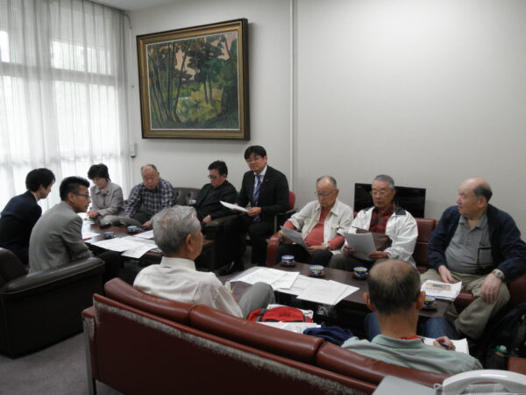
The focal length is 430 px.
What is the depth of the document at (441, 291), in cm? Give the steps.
Opposite edges: (420, 288), (460, 291)
True size ≈ 23.0 cm
Size in the image = sqrt((460 - 420)^2 + (291 - 288)^2) = 40 px
Distance = focal length * true size / size in the image = 430 * 23.0 / 40 = 247.2 cm
